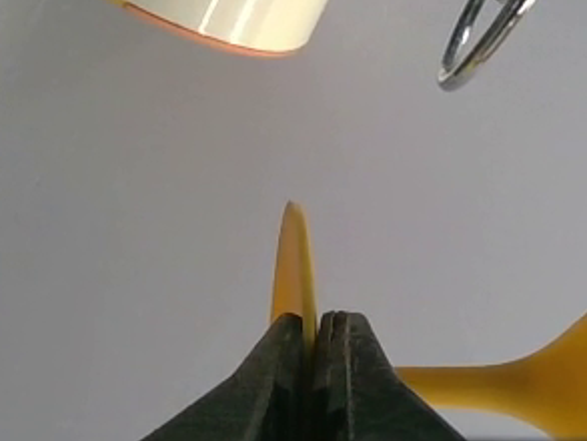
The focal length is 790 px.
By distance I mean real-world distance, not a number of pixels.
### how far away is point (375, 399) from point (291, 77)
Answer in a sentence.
The straight-line distance between point (291, 77) and point (375, 399) is 59.6 cm.

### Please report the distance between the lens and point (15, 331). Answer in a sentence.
The scene depth at point (15, 331) is 69.7 cm.

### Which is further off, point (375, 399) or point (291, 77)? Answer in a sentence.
From the camera's viewpoint, the farther of point (375, 399) and point (291, 77) is point (291, 77).

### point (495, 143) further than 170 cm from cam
No.

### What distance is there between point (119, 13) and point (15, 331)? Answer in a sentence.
Measured in 3D, the distance from point (119, 13) to point (15, 331) is 28.6 cm.

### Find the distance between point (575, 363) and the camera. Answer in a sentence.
From the viewpoint of this photo, point (575, 363) is 16.1 cm away.

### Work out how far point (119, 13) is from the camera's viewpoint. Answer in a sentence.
The range from the camera to point (119, 13) is 67.1 cm.

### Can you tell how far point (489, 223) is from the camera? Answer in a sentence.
From the lens, point (489, 223) is about 67.3 cm away.

